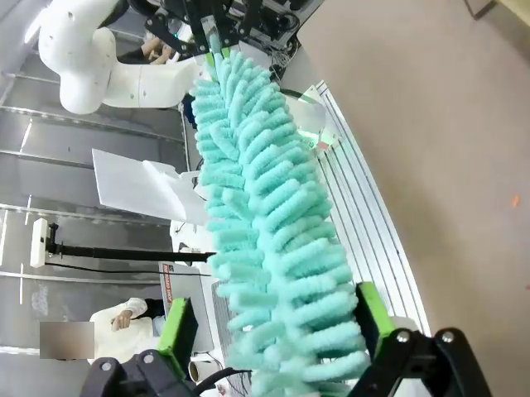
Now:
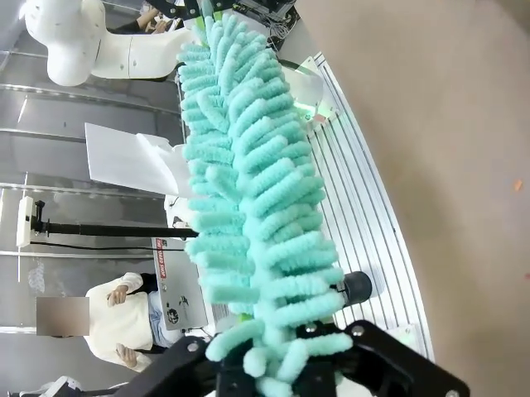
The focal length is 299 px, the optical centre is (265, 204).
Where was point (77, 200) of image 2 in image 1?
[81, 225]
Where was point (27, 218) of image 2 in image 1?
[42, 240]
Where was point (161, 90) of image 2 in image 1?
[164, 118]
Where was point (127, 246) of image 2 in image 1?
[131, 271]
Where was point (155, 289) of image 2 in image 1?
[160, 314]
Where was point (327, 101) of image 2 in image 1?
[330, 128]
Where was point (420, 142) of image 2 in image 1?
[420, 166]
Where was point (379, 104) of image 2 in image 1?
[380, 131]
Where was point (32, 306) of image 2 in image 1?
[35, 328]
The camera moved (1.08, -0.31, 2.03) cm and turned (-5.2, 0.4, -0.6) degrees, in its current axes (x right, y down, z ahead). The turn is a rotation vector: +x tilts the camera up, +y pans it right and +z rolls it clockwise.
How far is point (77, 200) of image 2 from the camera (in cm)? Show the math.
In image 1: (81, 225)
Lens distortion: too large to triangulate
Estimated depth ≈ 226.1 cm
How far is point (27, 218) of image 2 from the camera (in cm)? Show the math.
In image 1: (42, 240)
Lens distortion: too large to triangulate
Estimated depth ≈ 34.3 cm
